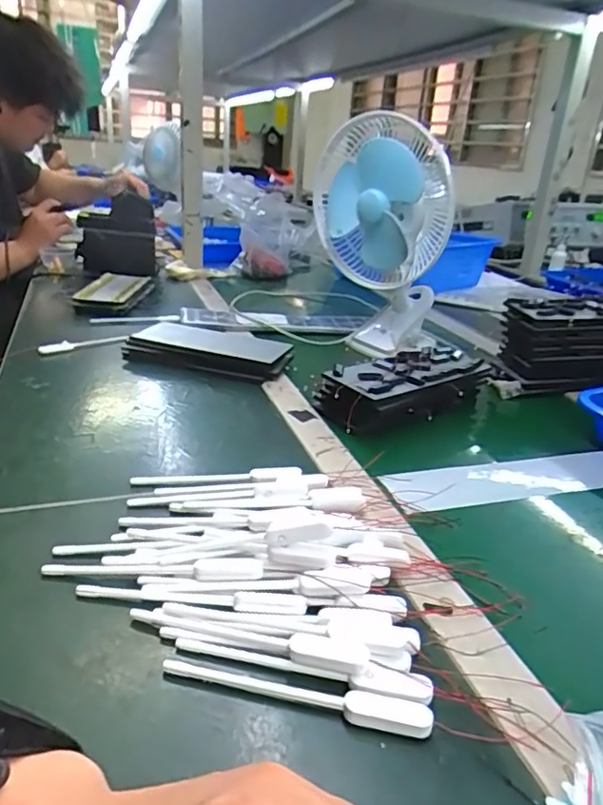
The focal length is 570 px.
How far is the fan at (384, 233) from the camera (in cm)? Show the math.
Edges: (383, 109), (383, 356)
True size ≈ 35.8 cm
Size in pixels = 356 − 109 = 247 px
Depth = focal length × true size ÷ size in pixels = 570 × 35.8 ÷ 247 = 82.6 cm
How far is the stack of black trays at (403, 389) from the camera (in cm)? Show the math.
Edges: (313, 406), (490, 371)
True size ≈ 20.8 cm
Size in pixels = √((490 − 313)² + (406 − 371)²) = 180 px
Depth = focal length × true size ÷ size in pixels = 570 × 20.8 ÷ 180 = 65.9 cm
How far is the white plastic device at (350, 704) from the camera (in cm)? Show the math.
Edges: (162, 667), (433, 725)
True size ≈ 14.8 cm
Size in pixels = √((433 − 162)² + (725 − 667)²) = 277 px
Depth = focal length × true size ÷ size in pixels = 570 × 14.8 ÷ 277 = 30.5 cm
